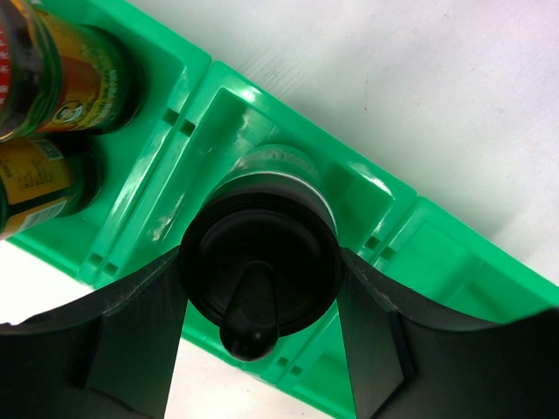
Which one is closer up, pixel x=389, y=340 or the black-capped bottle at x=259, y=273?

pixel x=389, y=340

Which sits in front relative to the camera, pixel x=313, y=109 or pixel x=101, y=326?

pixel x=101, y=326

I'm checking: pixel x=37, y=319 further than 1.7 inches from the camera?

yes

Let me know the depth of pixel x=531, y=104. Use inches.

around 9.1 inches

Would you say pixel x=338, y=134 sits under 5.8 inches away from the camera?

no

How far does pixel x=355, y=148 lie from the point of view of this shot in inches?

around 9.6 inches

